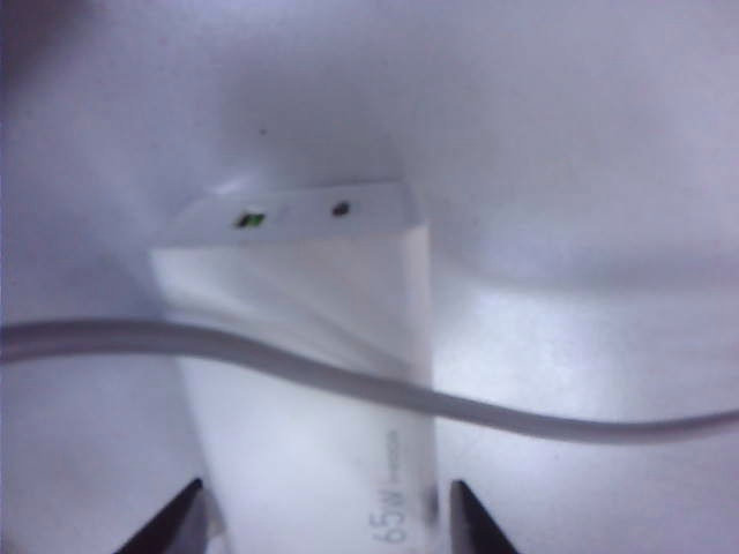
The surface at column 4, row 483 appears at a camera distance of 5.6 inches.
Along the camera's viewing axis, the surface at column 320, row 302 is 3.7 inches out.
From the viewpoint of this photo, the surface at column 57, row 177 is 4.3 inches away.
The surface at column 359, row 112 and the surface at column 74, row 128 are 2.2 inches apart.
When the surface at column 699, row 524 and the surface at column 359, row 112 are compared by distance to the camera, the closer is the surface at column 359, row 112.
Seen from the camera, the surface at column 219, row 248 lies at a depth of 3.5 inches.
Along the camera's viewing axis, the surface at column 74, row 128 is 4.1 inches out.
